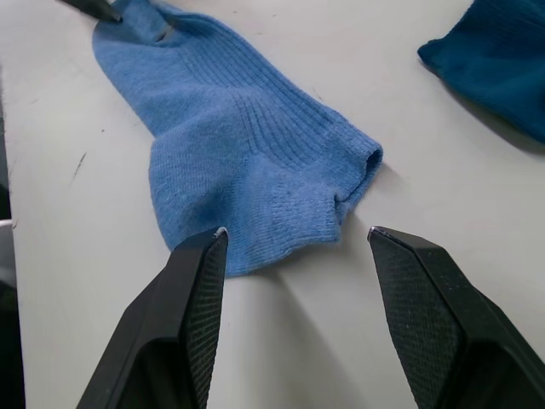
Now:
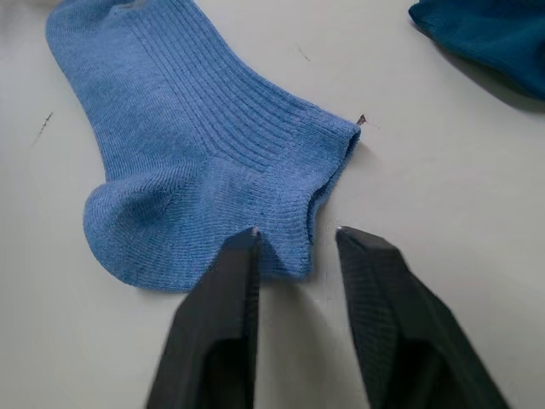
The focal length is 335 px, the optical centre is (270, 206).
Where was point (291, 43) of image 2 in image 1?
[306, 83]
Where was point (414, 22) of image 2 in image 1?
[423, 63]
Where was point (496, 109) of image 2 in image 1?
[502, 153]
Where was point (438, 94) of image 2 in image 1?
[447, 137]
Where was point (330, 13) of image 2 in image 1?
[343, 52]
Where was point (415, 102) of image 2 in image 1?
[425, 146]
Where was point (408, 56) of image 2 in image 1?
[418, 98]
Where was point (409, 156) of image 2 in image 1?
[419, 200]
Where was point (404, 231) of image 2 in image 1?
hidden
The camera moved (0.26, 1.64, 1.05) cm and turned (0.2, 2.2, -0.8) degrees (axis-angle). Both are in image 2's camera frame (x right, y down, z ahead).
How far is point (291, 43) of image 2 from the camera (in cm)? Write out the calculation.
Same point in image 1: (306, 83)
Lens distortion: small
Corrected for the turn = (306, 83) rotated by (-0.2, -2.2, 0.8) degrees = (295, 85)
Parallax in y = 85 - 43 = 42 px
Pixels from centre = 85 - 206 = -121 px
Depth = (focal length · move down - pixels from centre · move ahead) / parallax = (335 · 1.64 - (-121) · 1.05) / 42 = (549.4 - (-127.05)) / 42 = 676.45 / 42 = 16.1 cm
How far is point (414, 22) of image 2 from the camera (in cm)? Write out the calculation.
Same point in image 1: (423, 63)
Lens distortion: small
Corrected for the turn = (423, 63) rotated by (-0.2, -2.2, 0.8) degrees = (409, 69)
Parallax in y = 69 - 22 = 47 px
Pixels from centre = 69 - 206 = -137 px
Depth = (focal length · move down - pixels from centre · move ahead) / parallax = (335 · 1.64 - (-137) · 1.05) / 47 = (549.4 - (-143.85)) / 47 = 693.25 / 47 = 14.8 cm
